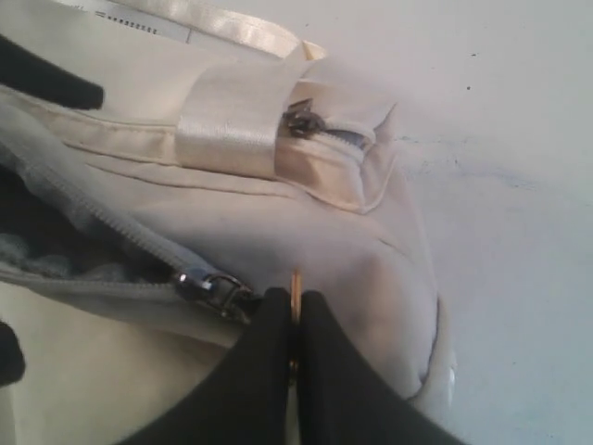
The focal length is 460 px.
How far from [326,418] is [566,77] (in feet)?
0.977

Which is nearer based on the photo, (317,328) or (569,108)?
(317,328)

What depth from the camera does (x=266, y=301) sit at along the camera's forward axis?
10.6 centimetres

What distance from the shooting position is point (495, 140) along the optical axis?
290 millimetres

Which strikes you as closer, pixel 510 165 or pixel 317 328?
pixel 317 328

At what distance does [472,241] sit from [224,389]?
245 mm

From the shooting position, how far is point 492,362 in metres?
0.275

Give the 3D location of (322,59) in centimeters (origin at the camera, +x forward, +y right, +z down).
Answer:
(30.9, 1.8, -9.7)

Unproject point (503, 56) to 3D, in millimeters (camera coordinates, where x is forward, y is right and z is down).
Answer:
(295, 133, -94)

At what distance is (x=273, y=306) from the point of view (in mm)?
104

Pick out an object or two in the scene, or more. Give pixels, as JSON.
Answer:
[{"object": "zipper slider", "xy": [208, 286]}]

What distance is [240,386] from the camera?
73mm

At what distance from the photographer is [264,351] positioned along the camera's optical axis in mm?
85

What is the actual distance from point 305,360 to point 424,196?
22.0cm

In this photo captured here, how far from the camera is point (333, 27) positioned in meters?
0.311

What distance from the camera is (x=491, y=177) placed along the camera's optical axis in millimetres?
288

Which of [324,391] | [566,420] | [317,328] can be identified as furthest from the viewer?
[566,420]

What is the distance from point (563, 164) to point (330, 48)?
165 mm
